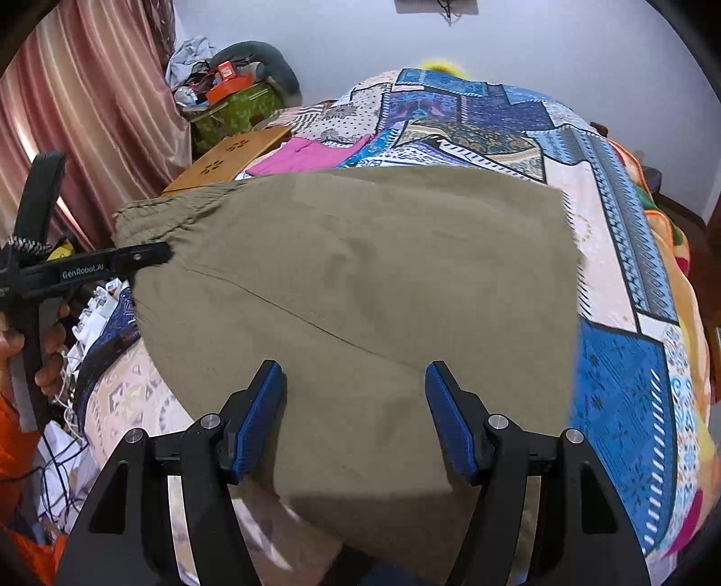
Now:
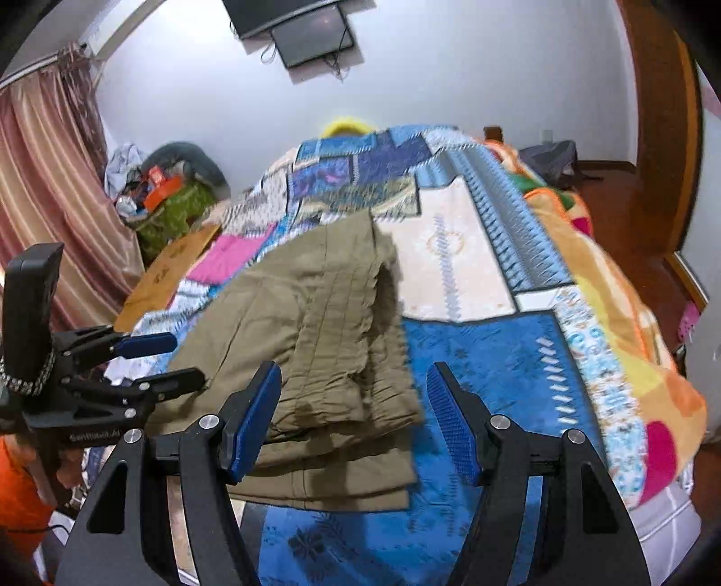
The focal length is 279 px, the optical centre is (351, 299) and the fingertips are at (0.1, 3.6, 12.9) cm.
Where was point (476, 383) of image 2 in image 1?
[604, 399]
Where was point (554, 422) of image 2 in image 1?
[649, 461]
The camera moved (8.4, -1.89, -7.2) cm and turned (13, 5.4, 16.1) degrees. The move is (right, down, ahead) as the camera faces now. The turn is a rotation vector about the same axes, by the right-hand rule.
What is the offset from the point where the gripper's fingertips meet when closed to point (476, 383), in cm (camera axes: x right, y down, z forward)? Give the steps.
Same point in image 1: (604, 399)
Lens distortion: too large to triangulate
Depth: about 20.1 cm
Right of the camera: about 10.0 cm
Down from the camera: about 6.8 cm
From the fingertips = (right, down, depth) - fingertips = (10.0, 6.8, 20.1) - (0.1, 3.6, 12.9) = (9.9, 3.2, 7.2) cm
Is that point where the fingertips would close? no
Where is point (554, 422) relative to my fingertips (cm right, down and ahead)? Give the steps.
Same point in image 1: (649, 461)
Lens distortion: too large to triangulate
Depth: about 15.0 cm
Right of the camera: about 14.9 cm
Down from the camera: about 9.1 cm
From the fingertips = (right, down, depth) - fingertips = (14.9, 9.1, 15.0) - (0.1, 3.6, 12.9) = (14.8, 5.5, 2.1) cm
Is that point where the fingertips would close? no
